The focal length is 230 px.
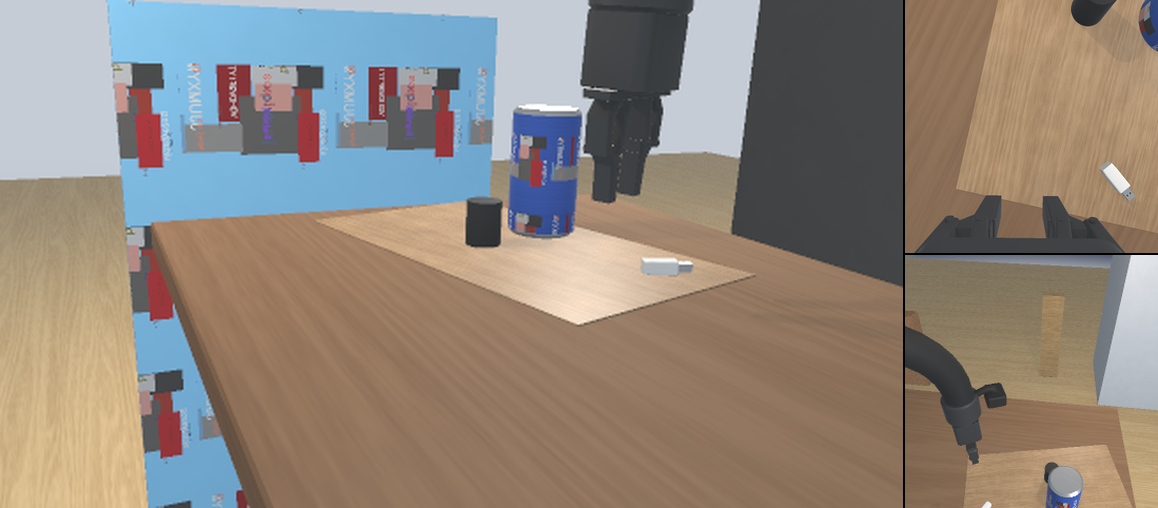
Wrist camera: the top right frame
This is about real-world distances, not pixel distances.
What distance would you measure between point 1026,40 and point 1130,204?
0.193 metres

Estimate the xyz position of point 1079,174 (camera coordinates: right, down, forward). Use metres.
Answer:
(0.048, 0.048, 0.225)

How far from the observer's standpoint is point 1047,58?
0.722 ft

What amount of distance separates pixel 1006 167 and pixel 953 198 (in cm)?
6.2

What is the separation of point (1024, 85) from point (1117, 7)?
0.119 meters

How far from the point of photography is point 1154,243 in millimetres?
233

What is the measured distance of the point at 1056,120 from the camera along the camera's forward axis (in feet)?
0.730

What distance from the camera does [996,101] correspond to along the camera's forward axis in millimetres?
219

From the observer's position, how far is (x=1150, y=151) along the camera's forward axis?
0.747ft

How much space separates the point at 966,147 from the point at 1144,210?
18.9cm

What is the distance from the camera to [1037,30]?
0.718 feet

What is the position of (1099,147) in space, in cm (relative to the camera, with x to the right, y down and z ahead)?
(6.7, 2.1, 22.5)

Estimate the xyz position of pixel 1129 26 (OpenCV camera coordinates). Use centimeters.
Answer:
(9.6, -9.8, 22.3)

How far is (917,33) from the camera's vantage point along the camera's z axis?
0.706 feet

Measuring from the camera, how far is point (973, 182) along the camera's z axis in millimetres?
221

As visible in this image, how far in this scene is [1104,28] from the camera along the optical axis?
222 mm
